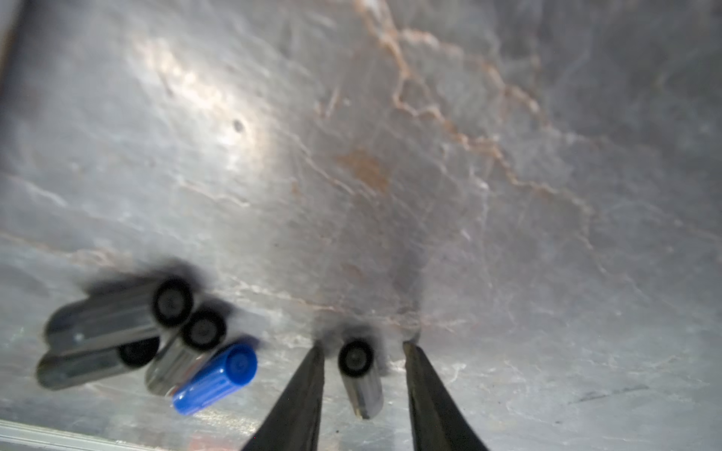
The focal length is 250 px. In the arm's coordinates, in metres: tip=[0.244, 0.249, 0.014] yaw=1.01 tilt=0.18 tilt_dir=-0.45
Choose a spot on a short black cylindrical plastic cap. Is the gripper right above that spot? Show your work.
Short black cylindrical plastic cap: at (359, 371)
Where the gripper would land: (362, 361)
Gap right in the picture ≈ -0.001 m
Gap up in the picture ≈ 0.003 m
Picture right, in the arm's axes = (cos(yaw), sin(yaw)) = (cos(1.01), sin(1.01)) = (0.532, 0.847)
Picture up, in the arm's axes = (-sin(yaw), cos(yaw)) = (-0.847, 0.532)
Move = gap right · picture right + gap up · picture up = -0.001 · (0.532, 0.847) + 0.003 · (-0.847, 0.532) = (-0.003, 0.001) m
Goal = tip + move = (0.244, 0.249) + (-0.003, 0.001) = (0.241, 0.250) m
Length of the move = √((-0.003)² + 0.001²) = 0.003 m
Lined up (within 0.02 m)? 0.003 < 0.02, so yes
